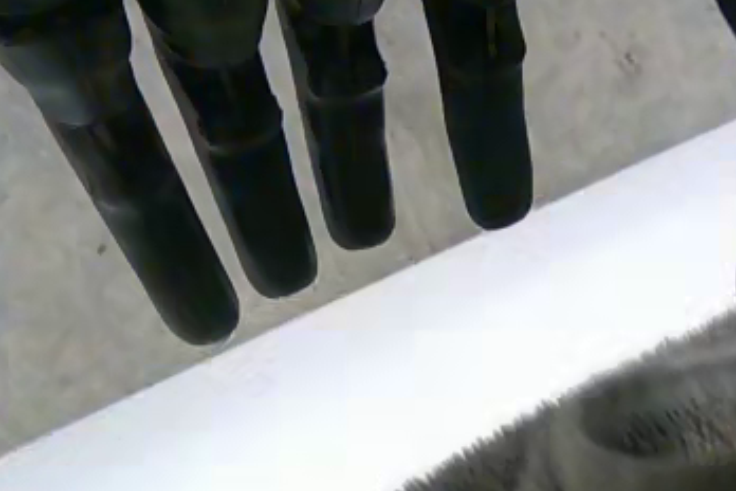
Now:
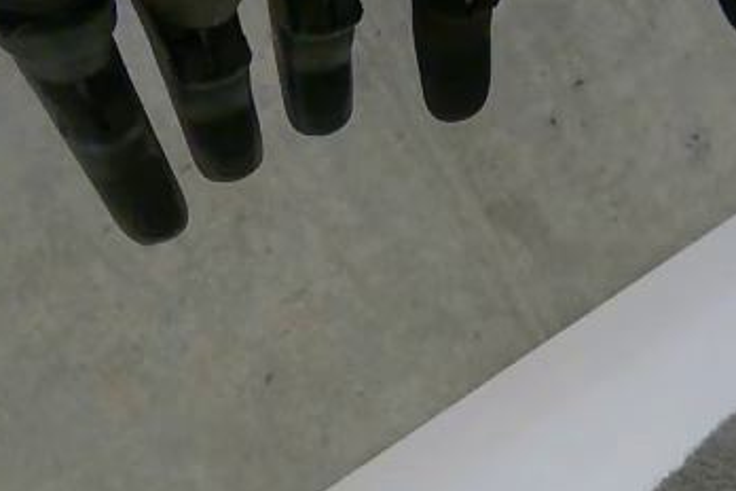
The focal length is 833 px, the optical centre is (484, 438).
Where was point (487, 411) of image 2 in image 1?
[341, 325]
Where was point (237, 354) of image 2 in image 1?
[67, 214]
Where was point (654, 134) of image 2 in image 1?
[584, 44]
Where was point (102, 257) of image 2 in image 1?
out of view
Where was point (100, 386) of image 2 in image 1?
out of view
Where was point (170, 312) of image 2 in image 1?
out of view
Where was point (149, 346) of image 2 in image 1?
out of view
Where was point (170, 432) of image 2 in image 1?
out of view
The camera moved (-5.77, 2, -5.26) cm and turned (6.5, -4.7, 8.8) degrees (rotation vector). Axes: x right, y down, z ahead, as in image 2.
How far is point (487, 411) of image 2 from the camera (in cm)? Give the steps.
Same point in image 1: (341, 325)
Lens distortion: small
Corrected for the turn = (341, 325) rotated by (-6.5, 4.7, -8.8) degrees = (403, 438)
Disparity in x = 403 - 487 = -84 px
Pixels from centre = 403 - 484 = -81 px
Depth = (focal length × move right - pixels from centre × move ahead) / disparity = (833 × (-5.77) - (-81) × (-5.26)) / (-84) = (-4806.41 - 426.06) / (-84) = -5232.47 / (-84) = 62.3 cm
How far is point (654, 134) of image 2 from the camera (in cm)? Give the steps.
Same point in image 1: (584, 44)
Lens distortion: small
Corrected for the turn = (584, 44) rotated by (-6.5, 4.7, -8.8) degrees = (595, 135)
Disparity in x = 595 - 654 = -59 px
Pixels from centre = 595 - 484 = 111 px
Depth = (focal length × move right - pixels from centre × move ahead) / disparity = (833 × (-5.77) - 111 × (-5.26)) / (-59) = (-4806.41 - (-583.86)) / (-59) = -4222.55 / (-59) = 71.6 cm
